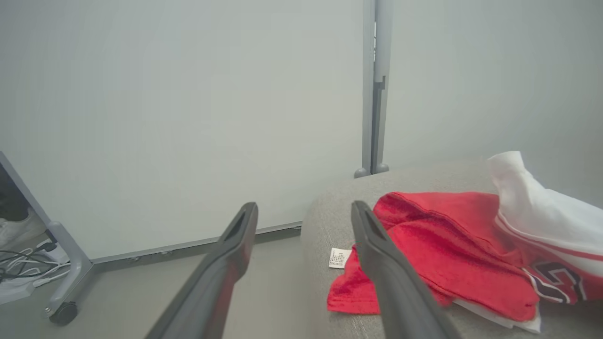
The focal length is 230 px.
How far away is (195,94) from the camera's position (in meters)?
0.578

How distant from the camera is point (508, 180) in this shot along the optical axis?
177 millimetres

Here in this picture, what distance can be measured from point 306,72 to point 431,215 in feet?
1.651

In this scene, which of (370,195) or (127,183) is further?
(127,183)

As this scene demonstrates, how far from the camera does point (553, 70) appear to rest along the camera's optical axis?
67.4 centimetres

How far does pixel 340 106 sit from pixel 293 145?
0.567 feet

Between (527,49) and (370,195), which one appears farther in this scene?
(527,49)

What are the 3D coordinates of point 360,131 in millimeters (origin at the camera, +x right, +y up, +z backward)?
(179, 176, -701)

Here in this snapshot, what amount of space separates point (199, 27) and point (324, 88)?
326 mm

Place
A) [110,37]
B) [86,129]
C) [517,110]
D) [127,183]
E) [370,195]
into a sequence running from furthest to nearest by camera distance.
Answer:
[517,110], [127,183], [86,129], [110,37], [370,195]

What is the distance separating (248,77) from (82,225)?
2.247 ft

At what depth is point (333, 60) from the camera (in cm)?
59.6

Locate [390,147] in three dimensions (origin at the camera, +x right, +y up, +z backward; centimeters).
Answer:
(28.6, 13.6, -74.6)

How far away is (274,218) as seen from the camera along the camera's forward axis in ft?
2.622

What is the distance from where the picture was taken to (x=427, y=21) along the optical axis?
578mm

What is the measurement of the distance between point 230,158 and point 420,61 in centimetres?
59.8

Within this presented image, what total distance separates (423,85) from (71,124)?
37.27 inches

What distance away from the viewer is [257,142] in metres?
0.664

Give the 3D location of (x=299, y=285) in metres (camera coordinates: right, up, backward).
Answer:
(-0.007, -0.286, -0.689)

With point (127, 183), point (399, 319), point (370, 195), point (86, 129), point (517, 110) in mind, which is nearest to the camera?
point (399, 319)

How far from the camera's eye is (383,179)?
17.18 inches

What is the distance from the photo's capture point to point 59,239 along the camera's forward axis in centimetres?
69.9

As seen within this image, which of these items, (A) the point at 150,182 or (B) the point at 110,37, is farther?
(A) the point at 150,182
